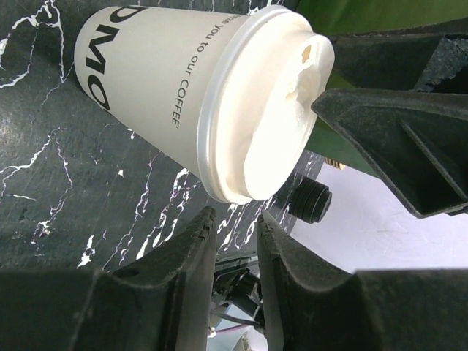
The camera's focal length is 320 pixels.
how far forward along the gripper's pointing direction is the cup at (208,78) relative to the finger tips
roughly 20 millimetres
